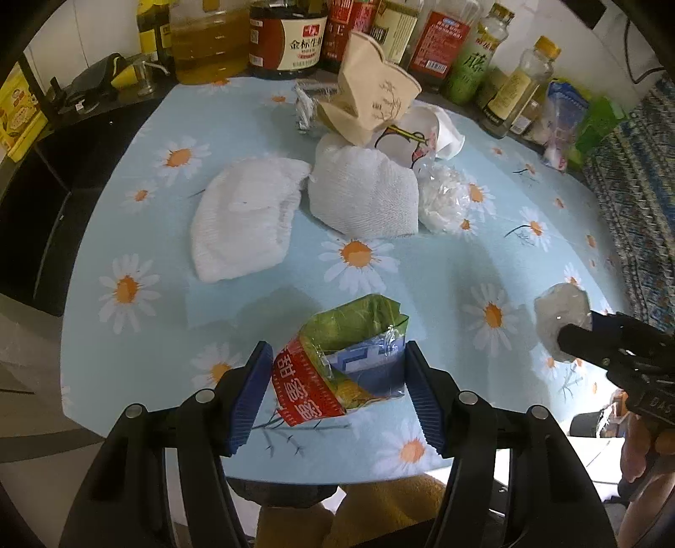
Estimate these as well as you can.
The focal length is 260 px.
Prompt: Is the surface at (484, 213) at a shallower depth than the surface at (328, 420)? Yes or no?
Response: no

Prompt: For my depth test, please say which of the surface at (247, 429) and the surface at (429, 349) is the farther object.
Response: the surface at (429, 349)

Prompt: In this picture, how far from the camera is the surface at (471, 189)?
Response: about 24.6 cm

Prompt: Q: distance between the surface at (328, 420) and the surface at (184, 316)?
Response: about 12.0 cm

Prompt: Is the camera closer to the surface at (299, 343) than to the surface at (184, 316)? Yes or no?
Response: yes

